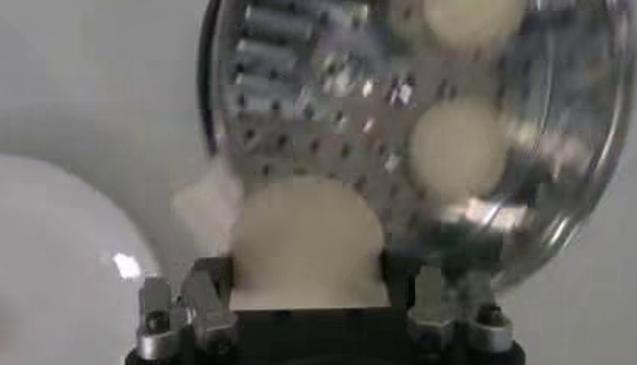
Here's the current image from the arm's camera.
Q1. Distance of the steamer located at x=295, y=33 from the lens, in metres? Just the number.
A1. 0.355

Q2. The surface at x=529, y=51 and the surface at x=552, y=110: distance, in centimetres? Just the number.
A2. 5.1

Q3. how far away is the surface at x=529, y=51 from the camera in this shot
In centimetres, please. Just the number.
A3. 41.5

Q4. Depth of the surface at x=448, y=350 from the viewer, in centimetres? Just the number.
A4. 15.3

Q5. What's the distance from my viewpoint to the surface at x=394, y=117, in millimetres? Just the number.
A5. 385

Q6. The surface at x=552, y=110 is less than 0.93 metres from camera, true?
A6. yes

